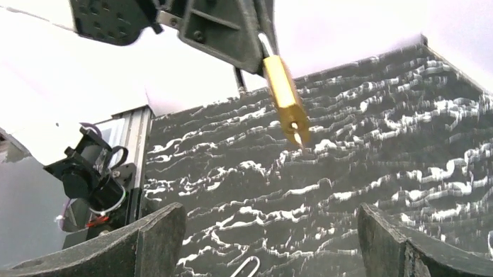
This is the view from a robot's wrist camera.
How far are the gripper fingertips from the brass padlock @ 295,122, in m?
0.057 m away.
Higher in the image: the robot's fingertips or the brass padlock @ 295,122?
The brass padlock @ 295,122 is higher in the image.
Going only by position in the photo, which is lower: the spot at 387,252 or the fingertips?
In the photo, the spot at 387,252 appears lower than the fingertips.
